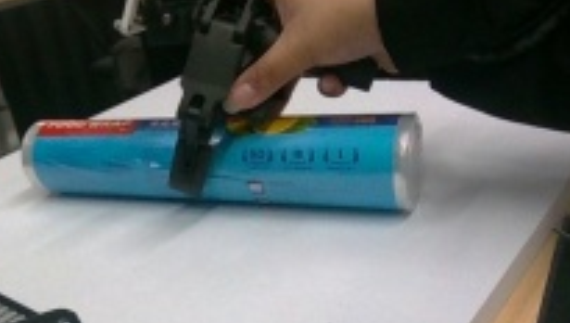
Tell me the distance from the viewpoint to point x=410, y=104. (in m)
Around 0.592 meters.

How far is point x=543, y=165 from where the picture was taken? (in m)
I'd estimate 0.436 meters.

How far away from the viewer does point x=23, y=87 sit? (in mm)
That's 2031 millimeters.

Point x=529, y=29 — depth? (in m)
About 0.330 meters from the camera.

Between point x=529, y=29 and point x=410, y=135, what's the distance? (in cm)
About 8.3 centimeters.

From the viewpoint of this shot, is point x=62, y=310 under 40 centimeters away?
Yes

